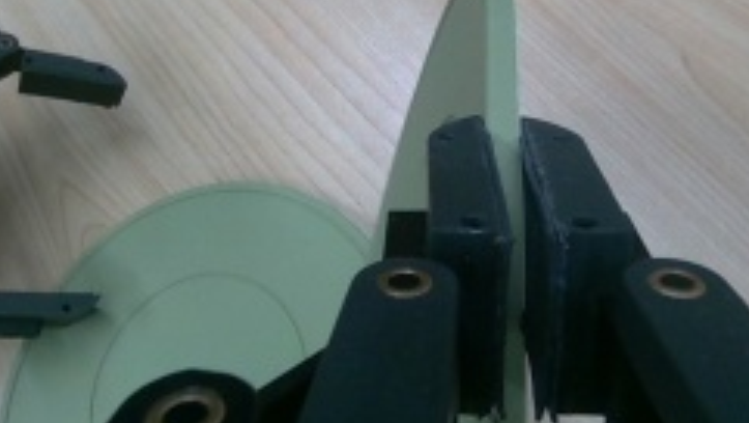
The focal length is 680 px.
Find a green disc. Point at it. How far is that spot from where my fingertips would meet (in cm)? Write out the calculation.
Where the fingertips would meet: pixel (493, 169), depth ≈ 11.2 cm
Green disc: pixel (219, 275), depth ≈ 25.5 cm
Ahead = object depth − fingertip depth = 25.5 − 11.2 = 14.3 cm
Right of the fingertips ≈ -9.2 cm
Down from the fingertips ≈ 4.8 cm
Total distance = √(ahead² + right² + down²) = √(14.3² + (-9.2)² + 4.8²) = 17.7 cm
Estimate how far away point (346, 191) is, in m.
0.278
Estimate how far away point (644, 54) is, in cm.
28.1
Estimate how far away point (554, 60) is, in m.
0.288
